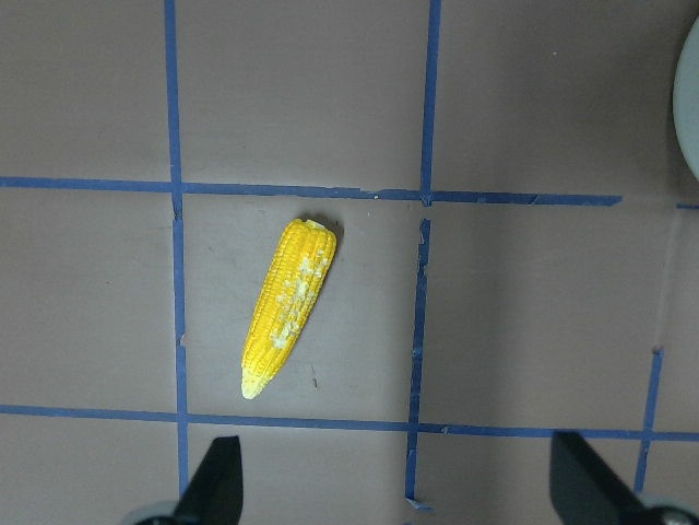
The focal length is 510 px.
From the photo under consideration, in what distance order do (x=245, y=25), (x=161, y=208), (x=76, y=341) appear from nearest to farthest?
(x=245, y=25)
(x=161, y=208)
(x=76, y=341)

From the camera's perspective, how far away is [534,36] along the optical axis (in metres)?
0.448

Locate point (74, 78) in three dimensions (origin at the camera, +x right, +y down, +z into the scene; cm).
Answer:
(-25.9, -16.8, 46.5)

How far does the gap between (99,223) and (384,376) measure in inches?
12.62

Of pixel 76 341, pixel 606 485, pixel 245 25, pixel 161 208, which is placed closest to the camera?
pixel 606 485

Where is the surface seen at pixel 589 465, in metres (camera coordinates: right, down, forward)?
(0.057, 0.050, 0.125)

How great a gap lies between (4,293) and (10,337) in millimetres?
47

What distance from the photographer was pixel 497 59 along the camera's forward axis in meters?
0.453

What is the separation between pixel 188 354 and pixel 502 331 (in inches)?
12.65

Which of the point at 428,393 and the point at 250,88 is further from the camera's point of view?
the point at 428,393

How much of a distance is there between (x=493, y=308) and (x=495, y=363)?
0.058 meters

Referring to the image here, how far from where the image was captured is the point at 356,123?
1.541 ft

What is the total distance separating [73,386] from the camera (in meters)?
0.537

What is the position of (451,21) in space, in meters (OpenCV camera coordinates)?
(0.082, -0.210, 0.447)

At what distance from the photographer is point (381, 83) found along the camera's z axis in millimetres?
461

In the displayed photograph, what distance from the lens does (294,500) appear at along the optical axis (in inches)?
22.01

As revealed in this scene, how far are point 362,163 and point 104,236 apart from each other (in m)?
0.262

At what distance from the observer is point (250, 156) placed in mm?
479

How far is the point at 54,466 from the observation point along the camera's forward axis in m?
0.562

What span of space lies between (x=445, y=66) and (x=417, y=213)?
0.440 feet

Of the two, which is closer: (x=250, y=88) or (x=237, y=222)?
(x=250, y=88)

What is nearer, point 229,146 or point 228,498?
point 228,498

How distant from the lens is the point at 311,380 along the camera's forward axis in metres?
0.530
